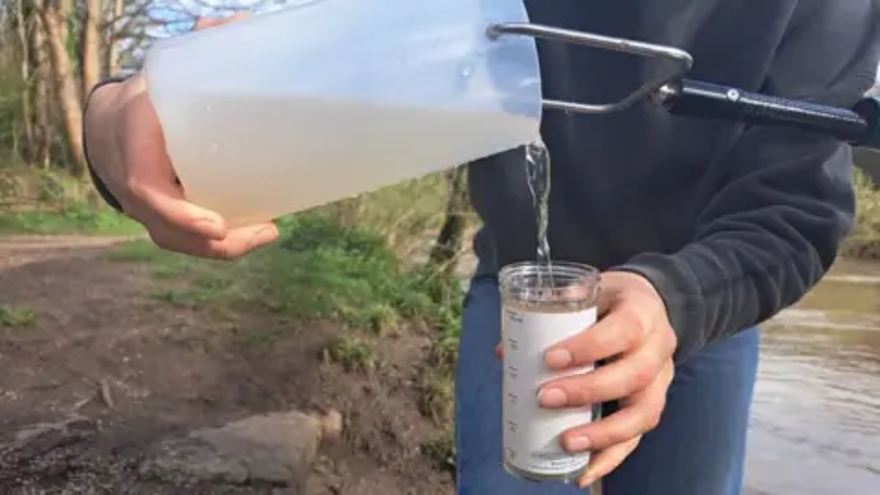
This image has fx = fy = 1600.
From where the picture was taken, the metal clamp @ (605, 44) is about 78 centimetres away.
